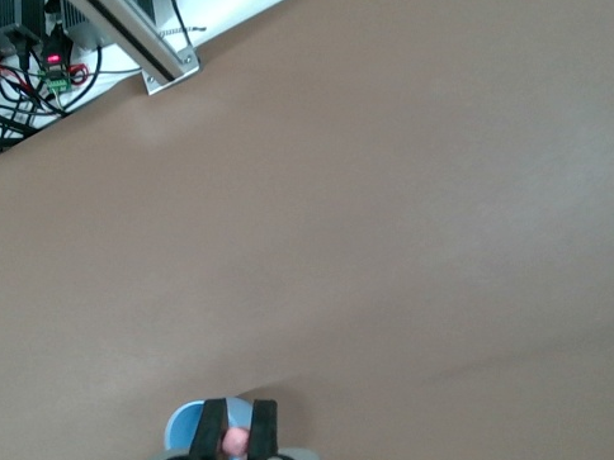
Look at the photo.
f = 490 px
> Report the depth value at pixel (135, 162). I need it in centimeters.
about 64.7 cm
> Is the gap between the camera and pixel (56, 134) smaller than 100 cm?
yep
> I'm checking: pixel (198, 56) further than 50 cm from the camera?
yep
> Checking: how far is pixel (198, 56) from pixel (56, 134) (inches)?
about 9.3 in
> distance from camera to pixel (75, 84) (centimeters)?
about 69.7 cm
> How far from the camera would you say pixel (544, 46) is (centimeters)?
about 56.3 cm
